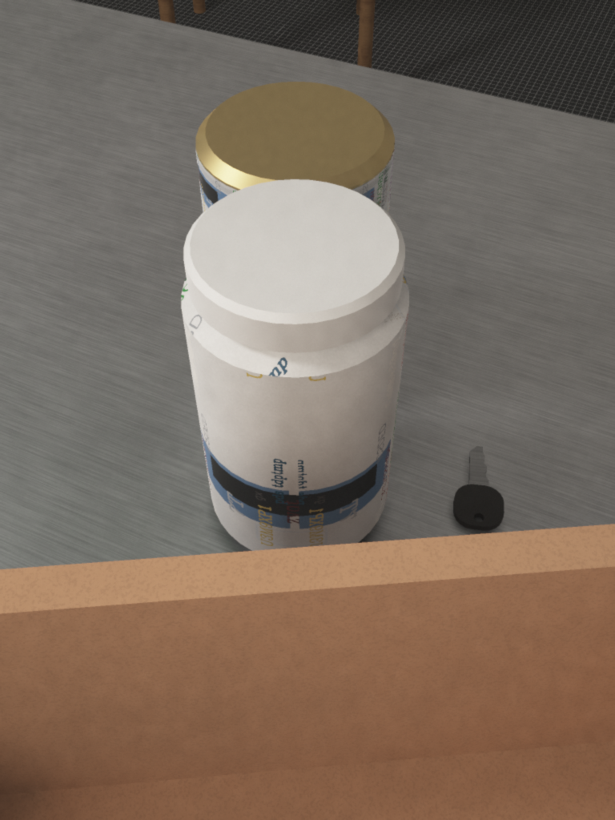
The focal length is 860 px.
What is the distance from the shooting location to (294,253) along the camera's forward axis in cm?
24.3

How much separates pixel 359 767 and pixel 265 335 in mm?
143

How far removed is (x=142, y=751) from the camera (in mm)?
249

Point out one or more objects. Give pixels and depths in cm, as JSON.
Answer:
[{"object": "key", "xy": [478, 497], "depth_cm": 33.9}]

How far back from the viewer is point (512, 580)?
0.616 ft

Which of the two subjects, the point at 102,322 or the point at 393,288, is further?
the point at 102,322

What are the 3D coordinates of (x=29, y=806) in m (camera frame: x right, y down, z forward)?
(-0.086, 0.123, 0.266)

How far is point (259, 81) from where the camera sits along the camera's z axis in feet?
1.802

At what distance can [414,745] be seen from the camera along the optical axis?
0.265 m

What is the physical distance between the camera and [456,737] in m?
0.263

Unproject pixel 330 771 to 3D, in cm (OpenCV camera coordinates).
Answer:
(0.7, 11.5, 27.2)

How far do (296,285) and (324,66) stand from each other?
0.379m

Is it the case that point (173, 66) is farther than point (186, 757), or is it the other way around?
point (173, 66)

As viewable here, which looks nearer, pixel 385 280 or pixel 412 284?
pixel 385 280

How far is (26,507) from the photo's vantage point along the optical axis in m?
0.340

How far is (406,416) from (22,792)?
8.01 inches

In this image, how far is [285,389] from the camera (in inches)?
9.60

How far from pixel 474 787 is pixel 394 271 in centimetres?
16.2
